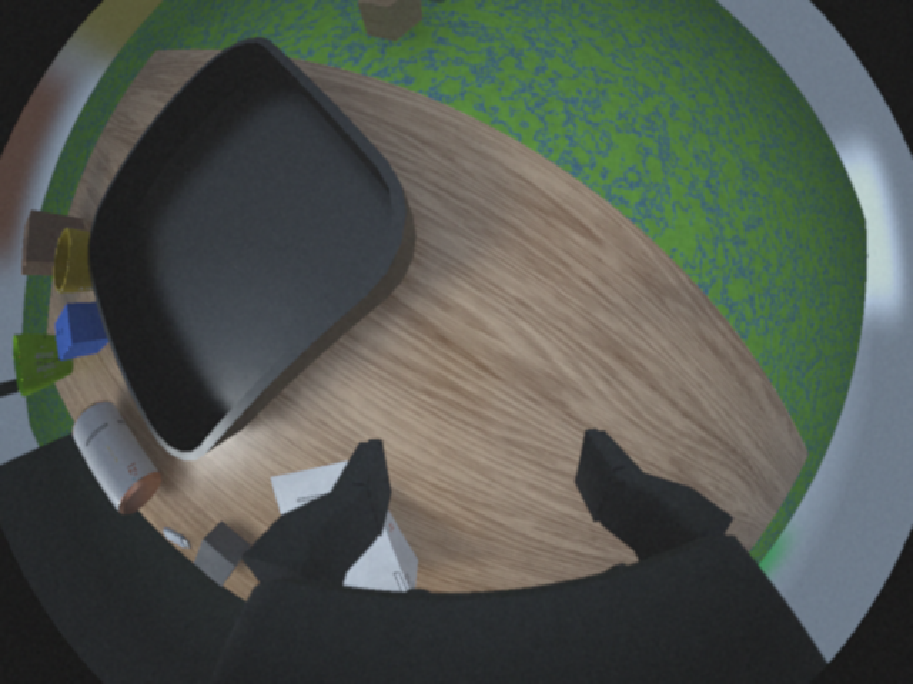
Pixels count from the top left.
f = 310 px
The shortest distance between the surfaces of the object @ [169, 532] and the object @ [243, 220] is 19.2 centimeters.
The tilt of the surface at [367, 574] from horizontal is 22°.
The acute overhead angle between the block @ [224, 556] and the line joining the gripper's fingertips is 49°.
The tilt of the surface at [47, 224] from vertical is 0°.
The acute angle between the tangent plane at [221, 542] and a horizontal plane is 89°.
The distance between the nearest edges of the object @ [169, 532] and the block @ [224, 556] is 4.0 centimeters.
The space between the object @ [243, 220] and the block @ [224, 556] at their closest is 10.7 centimeters.
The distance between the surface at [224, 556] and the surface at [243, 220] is 30.3 centimeters.
